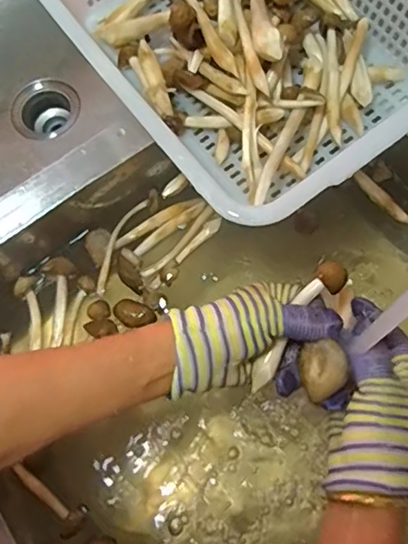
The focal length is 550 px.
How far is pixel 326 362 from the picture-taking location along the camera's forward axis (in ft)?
1.277

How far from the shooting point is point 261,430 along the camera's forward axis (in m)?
0.533

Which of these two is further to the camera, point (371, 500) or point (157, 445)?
point (157, 445)

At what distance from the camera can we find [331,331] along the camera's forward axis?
0.391 meters

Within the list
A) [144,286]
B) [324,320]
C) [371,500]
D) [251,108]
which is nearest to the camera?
[371,500]

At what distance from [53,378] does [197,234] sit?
0.271m

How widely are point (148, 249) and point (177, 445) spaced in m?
0.201

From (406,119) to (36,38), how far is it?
729 mm

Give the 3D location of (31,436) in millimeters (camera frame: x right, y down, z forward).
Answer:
(-109, 103, 359)

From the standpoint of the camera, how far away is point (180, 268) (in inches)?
23.30

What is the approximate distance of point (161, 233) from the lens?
1.969 feet

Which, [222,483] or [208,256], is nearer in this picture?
[222,483]

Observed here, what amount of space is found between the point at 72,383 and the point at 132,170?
31.5cm

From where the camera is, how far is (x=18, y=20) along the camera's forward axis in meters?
0.928

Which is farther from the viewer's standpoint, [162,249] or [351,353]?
[162,249]

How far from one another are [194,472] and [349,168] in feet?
1.026

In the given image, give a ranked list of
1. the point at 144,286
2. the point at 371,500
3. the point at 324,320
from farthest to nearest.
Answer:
the point at 144,286, the point at 324,320, the point at 371,500

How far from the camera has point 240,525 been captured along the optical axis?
0.511 meters

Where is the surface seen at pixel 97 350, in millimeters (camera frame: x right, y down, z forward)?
(-72, 53, 382)

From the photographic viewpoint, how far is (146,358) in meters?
0.388

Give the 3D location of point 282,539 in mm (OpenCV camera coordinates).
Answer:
(69, 234, 503)

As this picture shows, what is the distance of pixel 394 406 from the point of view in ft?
1.199

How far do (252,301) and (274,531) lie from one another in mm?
238
